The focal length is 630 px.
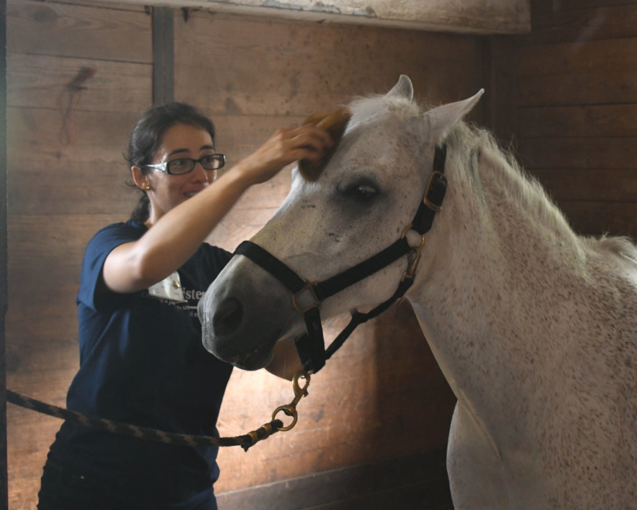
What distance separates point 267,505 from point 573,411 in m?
1.73

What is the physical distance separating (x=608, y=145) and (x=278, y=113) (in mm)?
1327

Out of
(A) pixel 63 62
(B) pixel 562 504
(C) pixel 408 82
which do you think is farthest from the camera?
(A) pixel 63 62

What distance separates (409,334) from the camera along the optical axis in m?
2.78

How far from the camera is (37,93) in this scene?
1.95m

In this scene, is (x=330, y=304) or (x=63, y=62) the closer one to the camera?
(x=330, y=304)

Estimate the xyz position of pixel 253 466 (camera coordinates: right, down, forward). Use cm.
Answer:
(-25, 82, 246)

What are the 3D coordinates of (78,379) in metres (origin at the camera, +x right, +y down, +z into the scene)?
(-0.51, 0.26, 1.34)

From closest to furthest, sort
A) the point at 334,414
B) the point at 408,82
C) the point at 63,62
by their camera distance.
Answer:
the point at 408,82, the point at 63,62, the point at 334,414

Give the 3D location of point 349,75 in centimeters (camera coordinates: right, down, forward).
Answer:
(13, -72, 254)

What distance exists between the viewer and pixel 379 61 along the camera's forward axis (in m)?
2.60

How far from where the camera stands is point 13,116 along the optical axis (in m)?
1.92

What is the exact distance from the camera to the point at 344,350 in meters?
2.62

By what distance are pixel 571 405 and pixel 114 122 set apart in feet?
5.41

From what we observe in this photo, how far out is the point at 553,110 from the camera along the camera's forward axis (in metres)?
2.68

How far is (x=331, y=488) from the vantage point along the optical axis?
2648 millimetres

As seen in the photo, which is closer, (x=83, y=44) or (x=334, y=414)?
(x=83, y=44)

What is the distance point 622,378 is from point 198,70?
1.72 m

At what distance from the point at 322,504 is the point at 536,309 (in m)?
1.85

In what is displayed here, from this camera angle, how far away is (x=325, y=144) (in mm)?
1081

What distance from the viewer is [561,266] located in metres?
1.12

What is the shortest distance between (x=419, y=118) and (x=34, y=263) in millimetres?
1411
